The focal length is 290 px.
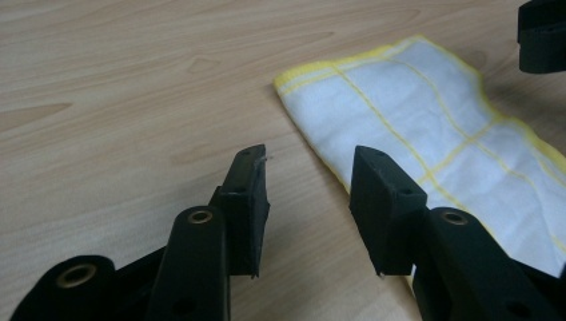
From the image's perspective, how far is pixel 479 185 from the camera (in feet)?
0.502

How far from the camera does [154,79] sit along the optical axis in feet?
0.548

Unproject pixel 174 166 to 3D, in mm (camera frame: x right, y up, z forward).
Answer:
(-53, -3, 142)

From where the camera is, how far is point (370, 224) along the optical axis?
85 millimetres

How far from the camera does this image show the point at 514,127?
7.48 inches

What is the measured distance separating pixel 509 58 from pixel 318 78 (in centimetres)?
18.5

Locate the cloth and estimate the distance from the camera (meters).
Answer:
(427, 114), 0.173 meters

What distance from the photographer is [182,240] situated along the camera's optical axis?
0.208 ft

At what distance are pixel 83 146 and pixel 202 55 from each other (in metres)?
0.087

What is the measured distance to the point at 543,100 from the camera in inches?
8.65

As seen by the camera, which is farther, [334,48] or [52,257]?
[334,48]

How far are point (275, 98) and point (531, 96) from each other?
200 millimetres

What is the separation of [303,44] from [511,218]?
6.36 inches

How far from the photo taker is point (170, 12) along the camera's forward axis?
0.652 ft

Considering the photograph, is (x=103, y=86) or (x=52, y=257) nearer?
(x=52, y=257)

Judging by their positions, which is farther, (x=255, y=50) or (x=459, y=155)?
(x=255, y=50)

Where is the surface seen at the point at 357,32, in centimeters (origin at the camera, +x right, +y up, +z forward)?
(5.7, 9.9, 22.3)

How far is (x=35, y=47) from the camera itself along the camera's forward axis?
0.164 metres
